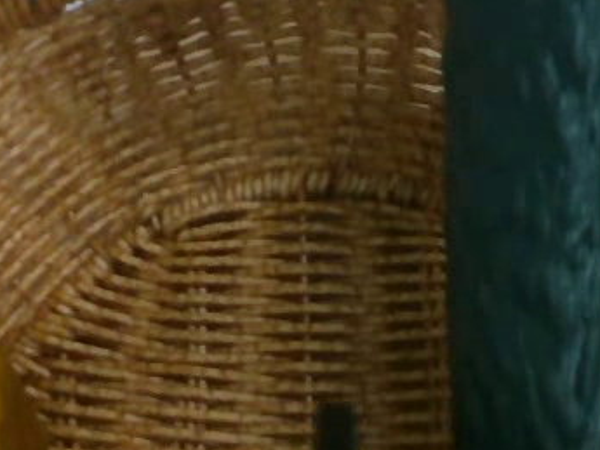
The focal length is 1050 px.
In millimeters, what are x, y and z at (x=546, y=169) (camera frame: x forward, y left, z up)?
(163, -38, 9)

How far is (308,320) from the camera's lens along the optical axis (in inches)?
10.33

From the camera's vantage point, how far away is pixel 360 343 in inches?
10.16

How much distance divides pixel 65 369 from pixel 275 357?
0.177ft

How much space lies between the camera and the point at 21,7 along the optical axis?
0.240m

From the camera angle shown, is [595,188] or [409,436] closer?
[595,188]

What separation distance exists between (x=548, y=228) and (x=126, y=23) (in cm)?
12.7

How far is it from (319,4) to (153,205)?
0.229ft

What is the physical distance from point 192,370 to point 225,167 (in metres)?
0.053

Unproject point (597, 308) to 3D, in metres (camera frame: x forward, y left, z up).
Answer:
(0.161, -0.046, -0.013)

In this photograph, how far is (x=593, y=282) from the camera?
0.528 ft

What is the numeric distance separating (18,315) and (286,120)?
0.276 feet

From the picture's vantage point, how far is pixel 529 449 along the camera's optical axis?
0.536ft

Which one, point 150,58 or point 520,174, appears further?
point 150,58

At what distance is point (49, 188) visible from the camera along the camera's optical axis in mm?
269

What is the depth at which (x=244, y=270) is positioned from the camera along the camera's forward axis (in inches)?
10.65

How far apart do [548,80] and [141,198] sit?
0.457ft

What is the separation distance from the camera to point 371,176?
0.268 m

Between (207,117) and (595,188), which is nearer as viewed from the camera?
(595,188)

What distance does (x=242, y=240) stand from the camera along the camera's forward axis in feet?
0.894

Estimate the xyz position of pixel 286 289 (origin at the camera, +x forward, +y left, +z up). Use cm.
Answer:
(26.5, 0.4, -1.6)
